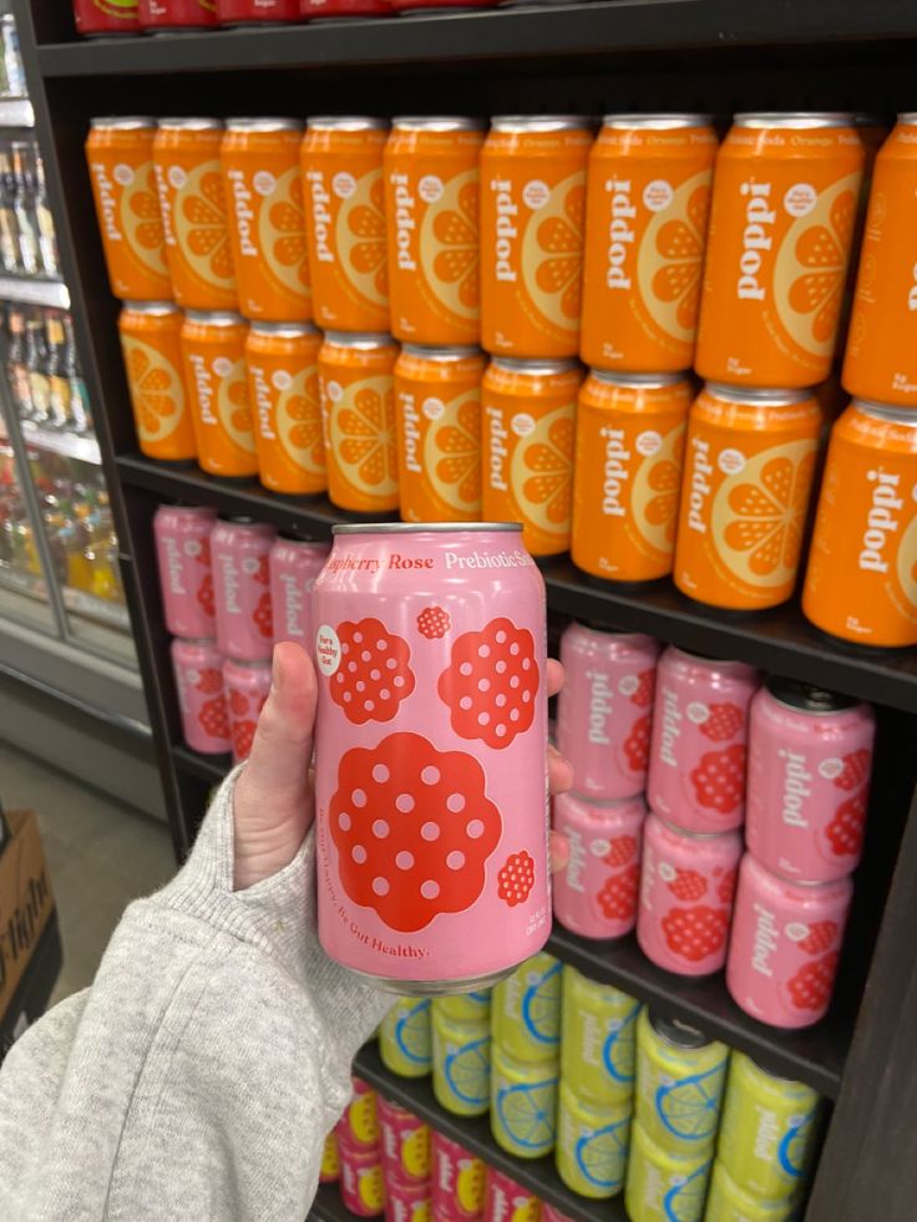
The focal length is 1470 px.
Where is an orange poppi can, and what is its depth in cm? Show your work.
Position in the image: (779, 248)
Edge pixels: (756, 385), (801, 113)
Apparent span = √((801 - 756)² + (385 - 113)²) = 276 px
Real span ≈ 14.3 cm
Depth = focal length × real span / apparent span = 1470 × 14.3 / 276 = 76.2 cm
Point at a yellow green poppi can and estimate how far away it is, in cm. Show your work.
Position in the image: (598, 1039)
Edge pixels: (587, 977), (608, 1105)
Apparent span = √((608 - 587)² + (1105 - 977)²) = 130 px
Real span ≈ 9.3 cm
Depth = focal length × real span / apparent span = 1470 × 9.3 / 130 = 105.2 cm
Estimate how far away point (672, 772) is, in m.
0.92
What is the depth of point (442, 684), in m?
0.68
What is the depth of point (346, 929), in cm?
71.1
